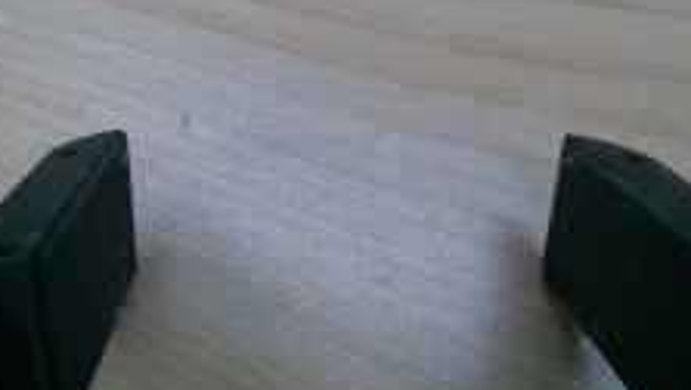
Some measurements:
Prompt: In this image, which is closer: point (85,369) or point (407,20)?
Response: Point (85,369), I think.

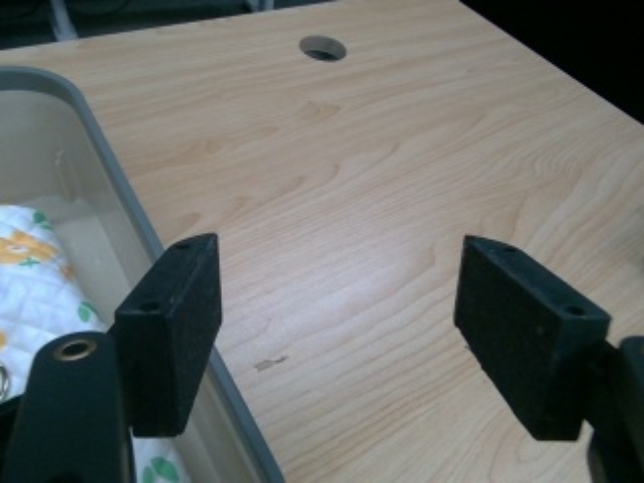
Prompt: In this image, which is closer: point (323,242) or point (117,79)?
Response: Point (323,242), I think.

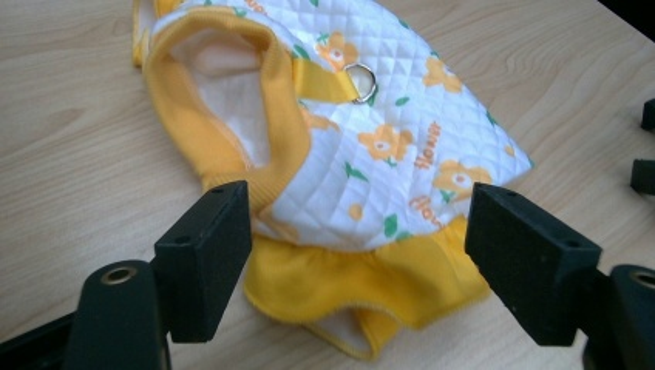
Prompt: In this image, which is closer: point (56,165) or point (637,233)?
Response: Point (56,165), I think.

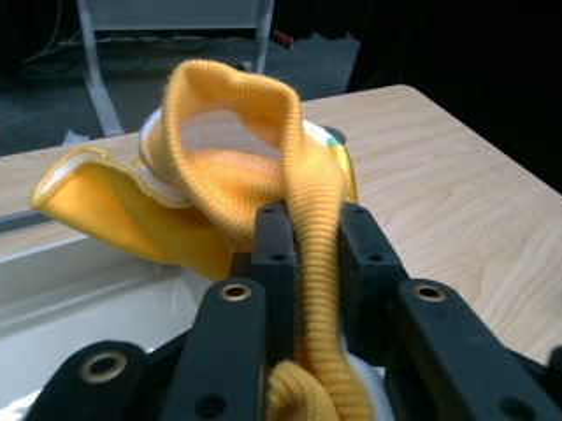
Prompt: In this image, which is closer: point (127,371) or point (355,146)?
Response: Point (127,371), I think.

